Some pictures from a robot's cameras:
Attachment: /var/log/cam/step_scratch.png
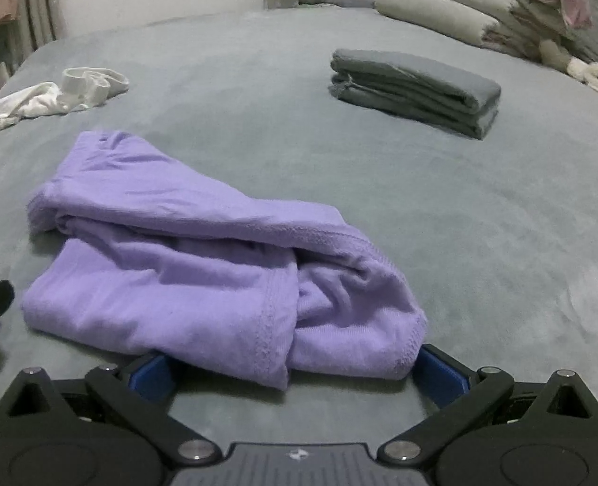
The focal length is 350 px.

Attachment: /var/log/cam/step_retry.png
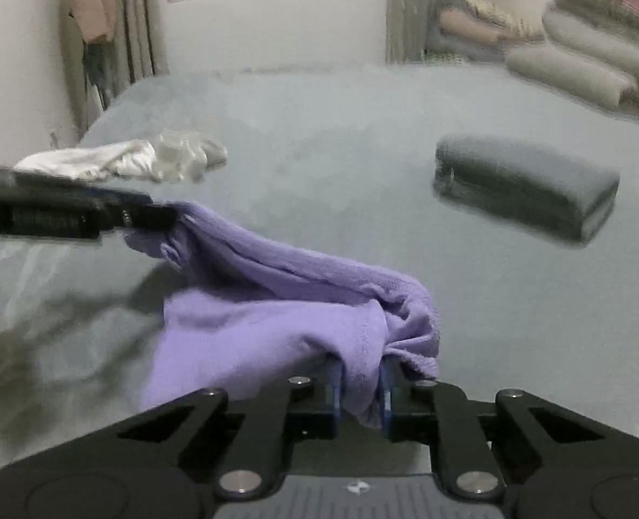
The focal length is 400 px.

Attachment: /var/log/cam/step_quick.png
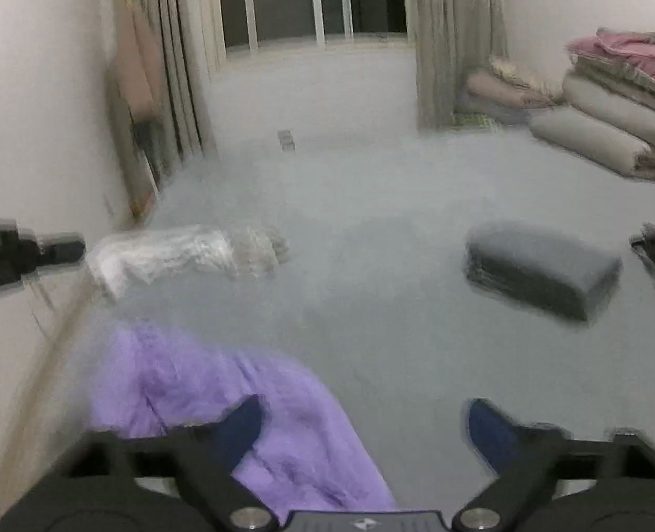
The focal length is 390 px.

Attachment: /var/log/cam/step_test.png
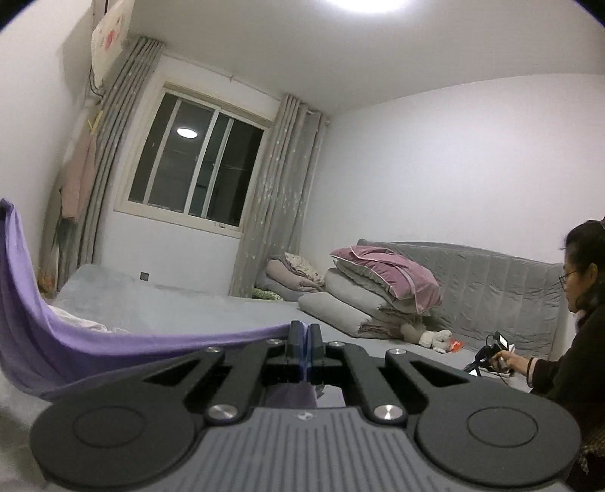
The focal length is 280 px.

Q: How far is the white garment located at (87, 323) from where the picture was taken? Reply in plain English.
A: 23.4 inches.
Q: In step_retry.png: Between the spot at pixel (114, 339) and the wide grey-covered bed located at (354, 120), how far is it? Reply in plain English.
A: 22.4 inches or so.
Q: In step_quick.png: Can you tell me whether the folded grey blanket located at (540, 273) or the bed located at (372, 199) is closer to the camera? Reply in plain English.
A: Looks like the folded grey blanket.
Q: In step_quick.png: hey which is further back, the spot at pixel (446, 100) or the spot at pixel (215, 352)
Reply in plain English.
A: The spot at pixel (446, 100) is the more distant one.
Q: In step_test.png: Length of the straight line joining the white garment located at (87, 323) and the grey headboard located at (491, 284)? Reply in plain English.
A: Approximately 80.5 inches.
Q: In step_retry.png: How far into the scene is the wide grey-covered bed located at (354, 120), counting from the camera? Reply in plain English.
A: The camera is 27.1 inches from the wide grey-covered bed located at (354, 120).
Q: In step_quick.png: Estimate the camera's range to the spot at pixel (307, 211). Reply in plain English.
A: It's about 34.5 inches away.
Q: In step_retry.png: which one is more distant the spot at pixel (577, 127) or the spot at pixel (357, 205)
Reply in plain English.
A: The spot at pixel (577, 127) is more distant.
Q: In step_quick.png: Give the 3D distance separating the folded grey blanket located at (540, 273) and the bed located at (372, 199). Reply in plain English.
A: 20.6 inches or so.
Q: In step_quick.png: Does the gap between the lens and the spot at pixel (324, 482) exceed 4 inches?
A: Yes.
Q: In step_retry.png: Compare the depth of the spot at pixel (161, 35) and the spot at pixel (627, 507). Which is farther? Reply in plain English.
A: The spot at pixel (161, 35).
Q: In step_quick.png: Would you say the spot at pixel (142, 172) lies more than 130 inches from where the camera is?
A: No.
